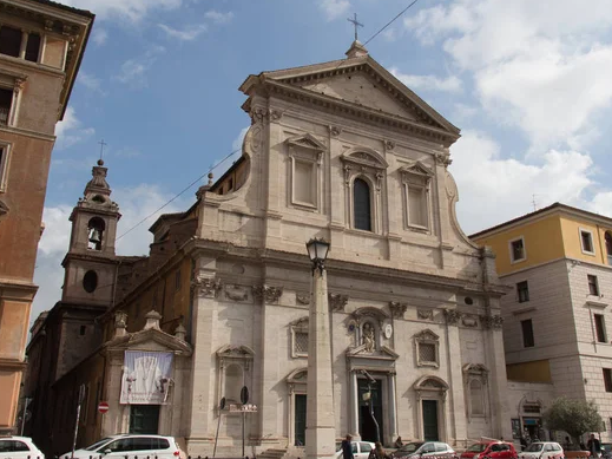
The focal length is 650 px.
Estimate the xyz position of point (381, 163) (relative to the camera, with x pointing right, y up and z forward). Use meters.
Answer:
(4.05, 3.55, 35.15)

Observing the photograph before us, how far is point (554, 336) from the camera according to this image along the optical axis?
38.0 metres

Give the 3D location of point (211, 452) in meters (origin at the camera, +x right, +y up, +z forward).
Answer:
(-3.78, -8.92, 26.22)

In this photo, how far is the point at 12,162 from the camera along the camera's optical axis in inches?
961

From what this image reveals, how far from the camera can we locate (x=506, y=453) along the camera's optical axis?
1032 inches

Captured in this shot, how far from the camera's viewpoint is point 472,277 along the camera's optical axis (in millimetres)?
36192

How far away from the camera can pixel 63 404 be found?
40750 millimetres

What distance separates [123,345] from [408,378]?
13.7m

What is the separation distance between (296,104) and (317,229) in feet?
21.8

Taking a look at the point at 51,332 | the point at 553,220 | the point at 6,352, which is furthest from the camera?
the point at 51,332

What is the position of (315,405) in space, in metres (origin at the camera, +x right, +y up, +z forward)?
(0.24, -4.46, 16.60)

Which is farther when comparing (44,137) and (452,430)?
(452,430)

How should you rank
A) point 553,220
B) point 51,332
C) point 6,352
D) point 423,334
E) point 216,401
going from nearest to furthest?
point 6,352
point 216,401
point 423,334
point 553,220
point 51,332

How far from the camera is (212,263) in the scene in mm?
28791

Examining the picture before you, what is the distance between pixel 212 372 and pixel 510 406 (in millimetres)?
16378

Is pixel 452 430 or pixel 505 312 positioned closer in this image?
pixel 452 430

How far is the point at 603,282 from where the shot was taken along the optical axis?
131 feet

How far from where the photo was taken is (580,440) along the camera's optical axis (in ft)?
115

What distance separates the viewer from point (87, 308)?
46.6 m

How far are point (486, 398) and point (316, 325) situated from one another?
19933 millimetres

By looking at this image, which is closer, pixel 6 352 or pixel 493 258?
pixel 6 352

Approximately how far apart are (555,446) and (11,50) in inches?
1122

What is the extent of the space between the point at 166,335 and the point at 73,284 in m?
22.9
